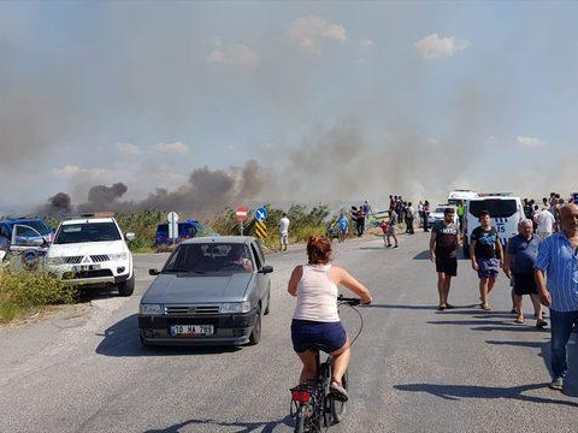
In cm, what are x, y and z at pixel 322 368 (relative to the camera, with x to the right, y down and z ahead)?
(25, 115, 452)

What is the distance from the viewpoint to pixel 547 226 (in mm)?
15960

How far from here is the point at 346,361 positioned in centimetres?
453

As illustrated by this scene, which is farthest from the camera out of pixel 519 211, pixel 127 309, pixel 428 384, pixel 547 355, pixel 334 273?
pixel 519 211

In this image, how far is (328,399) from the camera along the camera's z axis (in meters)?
4.64

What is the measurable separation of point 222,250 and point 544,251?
4.74m

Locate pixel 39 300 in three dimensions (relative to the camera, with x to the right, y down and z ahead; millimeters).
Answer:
(-4813, 1612, 11473)

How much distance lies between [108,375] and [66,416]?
1.34m

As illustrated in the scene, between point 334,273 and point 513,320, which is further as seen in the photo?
point 513,320

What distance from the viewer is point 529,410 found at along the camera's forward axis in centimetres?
513

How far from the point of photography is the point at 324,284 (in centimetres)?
446

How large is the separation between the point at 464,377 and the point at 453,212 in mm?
4428

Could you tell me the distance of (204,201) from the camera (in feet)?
210

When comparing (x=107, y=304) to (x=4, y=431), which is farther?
(x=107, y=304)

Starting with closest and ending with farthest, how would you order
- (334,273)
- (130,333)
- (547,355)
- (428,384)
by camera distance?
(334,273) < (428,384) < (547,355) < (130,333)

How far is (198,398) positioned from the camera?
564cm

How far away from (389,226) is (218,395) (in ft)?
61.6

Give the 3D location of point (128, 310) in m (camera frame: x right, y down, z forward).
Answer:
(-2.95, 1.73, 10.95)

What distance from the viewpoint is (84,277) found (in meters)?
12.1

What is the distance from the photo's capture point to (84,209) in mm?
63458

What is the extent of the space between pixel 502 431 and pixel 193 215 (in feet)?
167

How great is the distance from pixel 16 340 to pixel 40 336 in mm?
375
